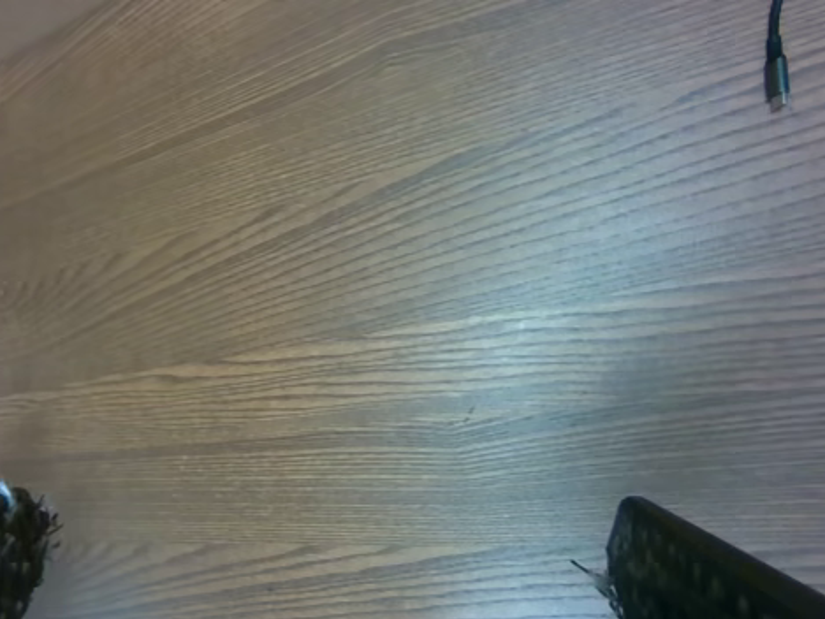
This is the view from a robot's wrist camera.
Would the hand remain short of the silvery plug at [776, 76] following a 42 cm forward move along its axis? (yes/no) no
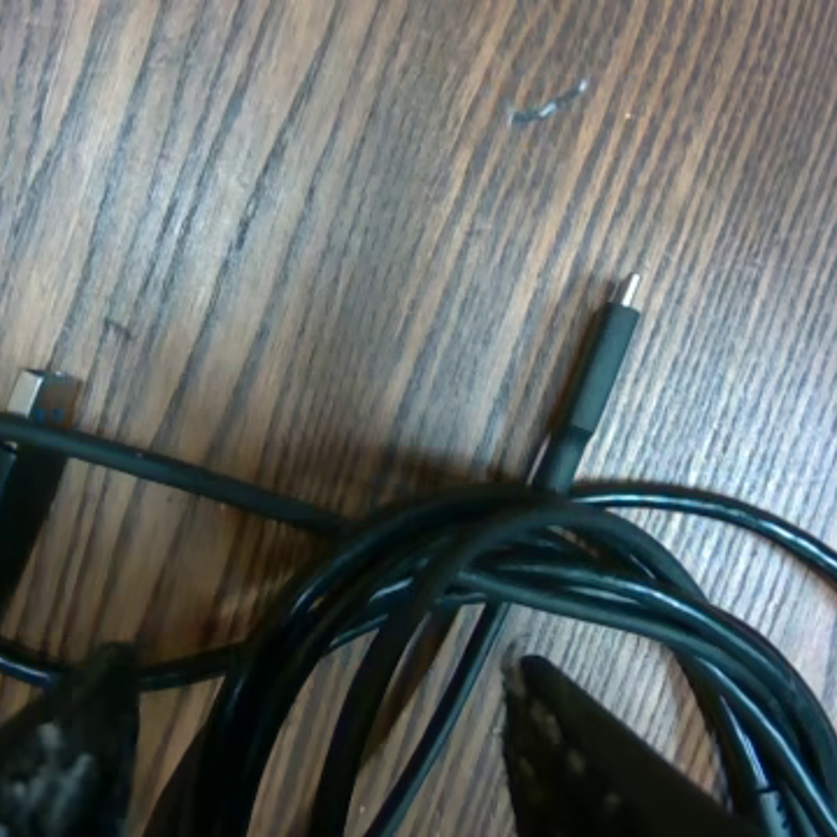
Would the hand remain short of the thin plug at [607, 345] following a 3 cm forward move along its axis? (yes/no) yes
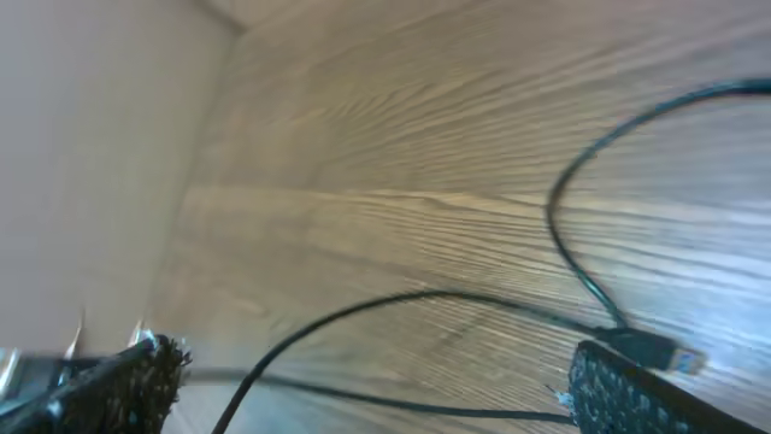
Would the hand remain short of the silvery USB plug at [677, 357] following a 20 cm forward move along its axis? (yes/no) no
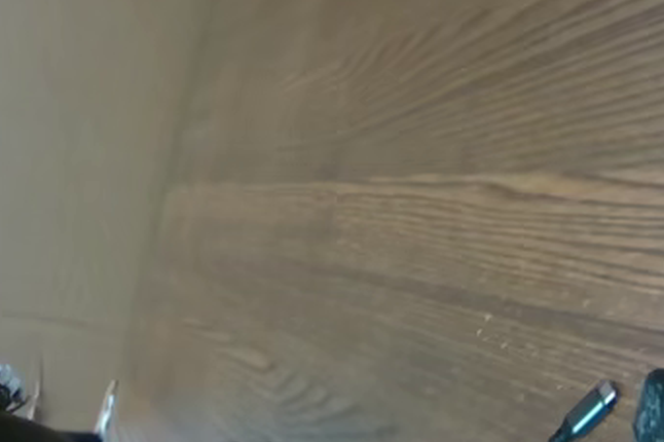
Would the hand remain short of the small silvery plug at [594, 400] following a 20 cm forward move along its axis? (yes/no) no
